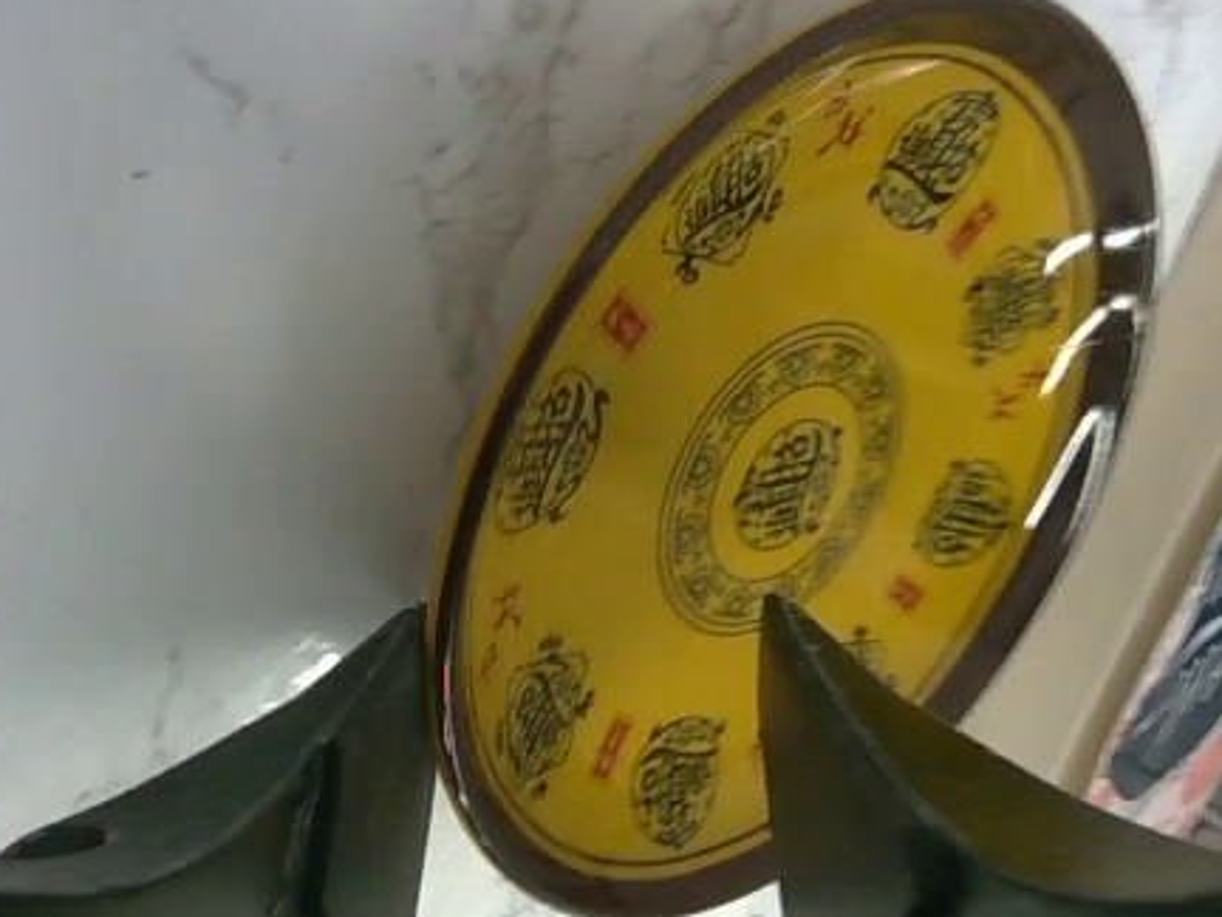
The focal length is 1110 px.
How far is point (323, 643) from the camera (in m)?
0.147
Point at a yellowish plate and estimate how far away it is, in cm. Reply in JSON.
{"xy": [824, 372], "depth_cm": 17.5}
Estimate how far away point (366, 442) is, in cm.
13.8
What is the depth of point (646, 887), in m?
0.188
